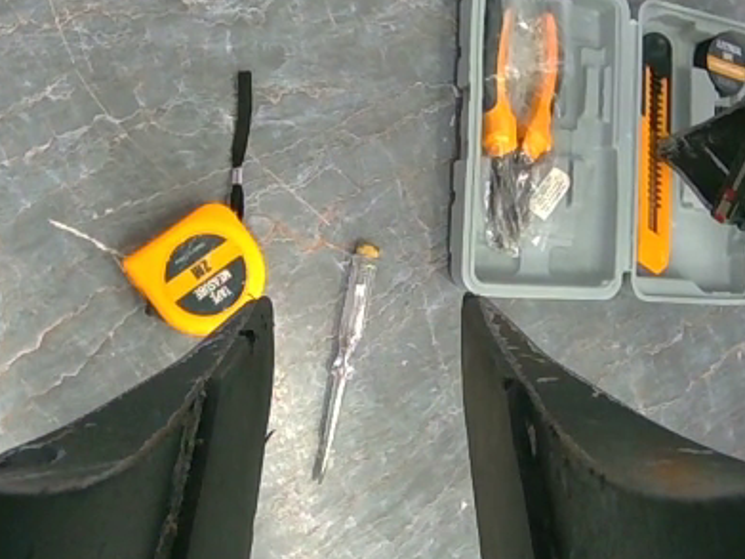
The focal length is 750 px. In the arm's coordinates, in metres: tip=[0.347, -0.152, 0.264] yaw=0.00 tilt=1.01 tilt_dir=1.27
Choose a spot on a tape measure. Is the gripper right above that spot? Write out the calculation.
Tape measure: pixel (197, 268)
Where the gripper would land: (166, 293)
Error right in the picture ≈ 0.015 m
Error up in the picture ≈ 0.012 m
Picture right, in the arm's axes = (cos(yaw), sin(yaw)) = (cos(0.00), sin(0.00)) = (1.000, 0.000)
Picture up, in the arm's axes = (-sin(yaw), cos(yaw)) = (0.000, 1.000)
Move = error right × picture right + error up × picture up = 0.015 × (1.000, 0.000) + 0.012 × (0.000, 1.000) = (0.015, 0.012) m
Target = tip + move = (0.347, -0.152) + (0.015, 0.012) = (0.362, -0.140) m
Length of the move = √(0.015² + 0.012²) = 0.019 m
Lined up (within 0.02 m)? 0.019 < 0.02, so yes
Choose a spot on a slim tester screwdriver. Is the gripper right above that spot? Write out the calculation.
Slim tester screwdriver: pixel (343, 359)
Where the gripper would land: (166, 293)
Error right in the picture ≈ 0.101 m
Error up in the picture ≈ -0.038 m
Picture right, in the arm's axes = (cos(yaw), sin(yaw)) = (cos(0.00), sin(0.00)) = (1.000, 0.000)
Picture up, in the arm's axes = (-sin(yaw), cos(yaw)) = (0.000, 1.000)
Move = error right × picture right + error up × picture up = 0.101 × (1.000, 0.000) + (-0.038) × (0.000, 1.000) = (0.101, -0.038) m
Target = tip + move = (0.347, -0.152) + (0.101, -0.038) = (0.448, -0.190) m
Length of the move = √(0.101² + (-0.038)²) = 0.108 m
Lined up (within 0.02 m)? 0.108 ≥ 0.02, so no
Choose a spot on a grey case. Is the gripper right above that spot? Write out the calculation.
Grey case: pixel (622, 140)
Where the gripper would land: (166, 293)
Error right in the picture ≈ 0.287 m
Error up in the picture ≈ 0.095 m
Picture right, in the arm's axes = (cos(yaw), sin(yaw)) = (cos(0.00), sin(0.00)) = (1.000, 0.000)
Picture up, in the arm's axes = (-sin(yaw), cos(yaw)) = (0.000, 1.000)
Move = error right × picture right + error up × picture up = 0.287 × (1.000, 0.000) + 0.095 × (0.000, 1.000) = (0.287, 0.095) m
Target = tip + move = (0.347, -0.152) + (0.287, 0.095) = (0.634, -0.057) m
Length of the move = √(0.287² + 0.095²) = 0.302 m
Lined up (within 0.02 m)? 0.302 ≥ 0.02, so no
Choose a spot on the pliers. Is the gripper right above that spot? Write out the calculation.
Pliers: pixel (538, 128)
Where the gripper would land: (166, 293)
Error right in the picture ≈ 0.216 m
Error up in the picture ≈ 0.096 m
Picture right, in the arm's axes = (cos(yaw), sin(yaw)) = (cos(0.00), sin(0.00)) = (1.000, 0.000)
Picture up, in the arm's axes = (-sin(yaw), cos(yaw)) = (0.000, 1.000)
Move = error right × picture right + error up × picture up = 0.216 × (1.000, 0.000) + 0.096 × (0.000, 1.000) = (0.216, 0.096) m
Target = tip + move = (0.347, -0.152) + (0.216, 0.096) = (0.563, -0.056) m
Length of the move = √(0.216² + 0.096²) = 0.236 m
Lined up (within 0.02 m)? 0.236 ≥ 0.02, so no
